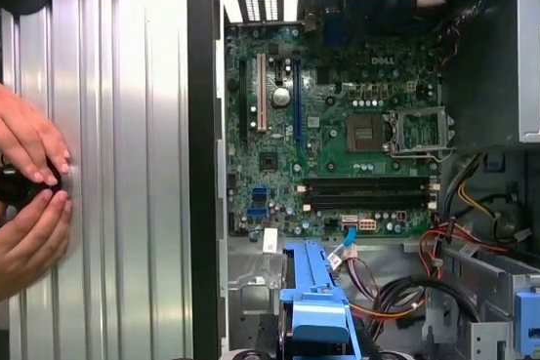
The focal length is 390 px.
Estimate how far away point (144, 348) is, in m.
0.465
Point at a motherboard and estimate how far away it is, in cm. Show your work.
Pixel: (339, 130)
Endpoints: (337, 48), (337, 235)
Size in pixels = 235 - 48 = 187 px
Real size ≈ 21.5 cm
Distance from the camera = focal length · real size / size in pixels = 390 · 21.5 / 187 = 44.8 cm
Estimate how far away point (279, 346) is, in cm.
12.6
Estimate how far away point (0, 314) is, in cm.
47.1
